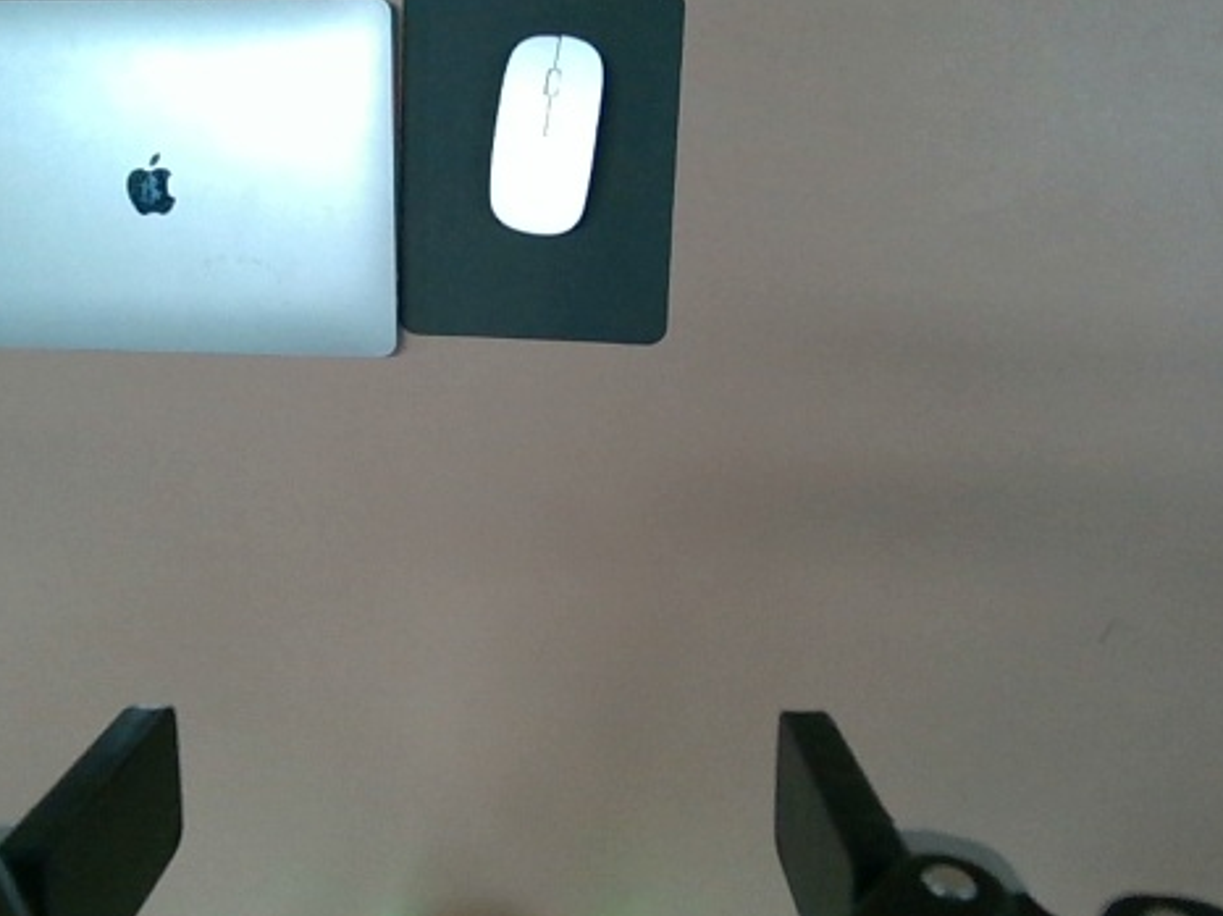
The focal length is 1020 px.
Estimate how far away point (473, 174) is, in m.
0.611
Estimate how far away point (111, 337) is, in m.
0.639
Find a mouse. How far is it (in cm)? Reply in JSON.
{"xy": [552, 77], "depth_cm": 58.3}
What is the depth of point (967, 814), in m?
0.670
